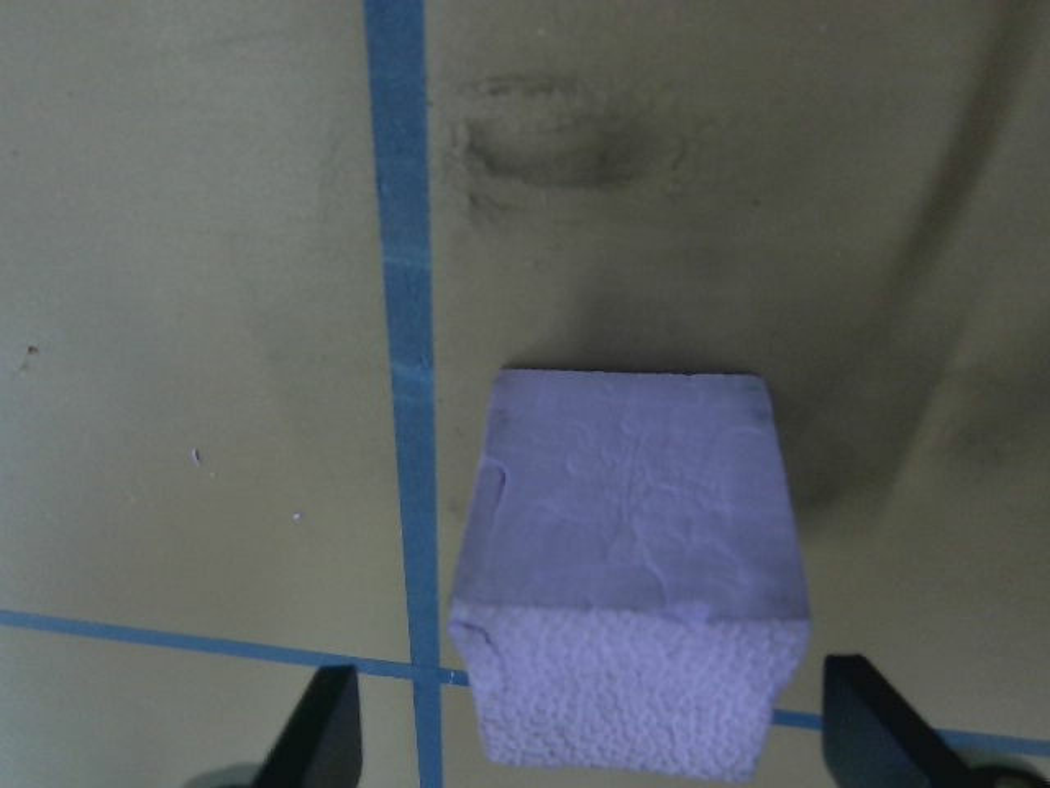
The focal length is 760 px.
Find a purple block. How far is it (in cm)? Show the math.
Location: (632, 557)
Edges: (458, 558), (805, 583)
Apparent size = √((805 - 458)² + (583 - 558)²) = 348 px
Physical size ≈ 5.8 cm
Distance from the camera = focal length · physical size / apparent size = 760 · 5.8 / 348 = 12.7 cm
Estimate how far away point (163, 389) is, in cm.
18.9
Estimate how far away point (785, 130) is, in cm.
13.2
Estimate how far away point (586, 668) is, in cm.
13.2
